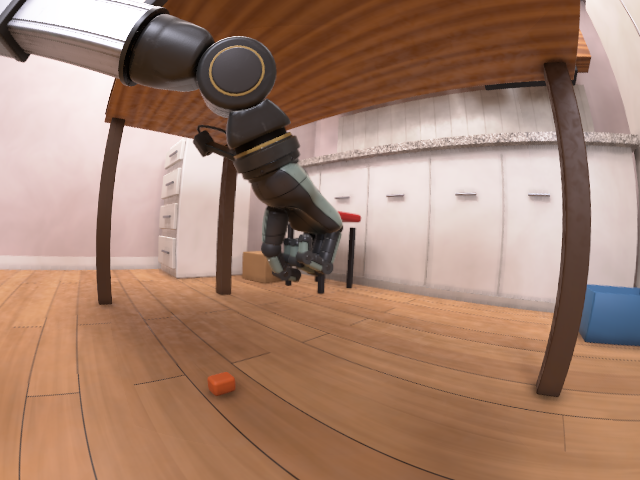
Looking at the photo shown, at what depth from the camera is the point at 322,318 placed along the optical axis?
1.009 metres

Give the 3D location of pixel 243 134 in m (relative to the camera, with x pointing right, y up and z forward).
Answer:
(-0.064, 0.088, 0.211)

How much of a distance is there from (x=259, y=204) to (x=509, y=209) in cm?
201.6

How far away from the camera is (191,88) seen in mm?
218

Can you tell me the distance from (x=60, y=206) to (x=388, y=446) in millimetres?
2073

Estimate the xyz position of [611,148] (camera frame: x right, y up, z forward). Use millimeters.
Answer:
(1459, 458, 751)

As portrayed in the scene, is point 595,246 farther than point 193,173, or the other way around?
point 193,173

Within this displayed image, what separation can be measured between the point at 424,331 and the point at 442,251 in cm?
68.8

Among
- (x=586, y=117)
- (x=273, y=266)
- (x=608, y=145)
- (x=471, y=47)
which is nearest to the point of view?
(x=273, y=266)

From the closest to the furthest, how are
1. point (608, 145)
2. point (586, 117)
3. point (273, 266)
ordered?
1. point (273, 266)
2. point (608, 145)
3. point (586, 117)

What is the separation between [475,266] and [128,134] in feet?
7.828

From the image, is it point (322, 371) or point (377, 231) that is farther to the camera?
point (377, 231)

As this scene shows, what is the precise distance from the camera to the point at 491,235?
1.240 meters

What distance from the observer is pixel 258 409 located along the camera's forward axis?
1.365 feet

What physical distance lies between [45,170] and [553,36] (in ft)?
7.821

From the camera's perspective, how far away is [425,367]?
601 mm

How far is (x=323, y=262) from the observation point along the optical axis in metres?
0.287

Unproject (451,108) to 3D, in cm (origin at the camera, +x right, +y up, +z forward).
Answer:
(107.6, 107.6, 188.8)

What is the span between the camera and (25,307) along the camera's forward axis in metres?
0.558

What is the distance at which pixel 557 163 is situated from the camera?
980mm

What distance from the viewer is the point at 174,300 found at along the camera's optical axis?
3.445 ft

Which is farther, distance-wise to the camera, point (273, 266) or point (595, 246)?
point (595, 246)

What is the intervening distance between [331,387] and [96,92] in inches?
87.60
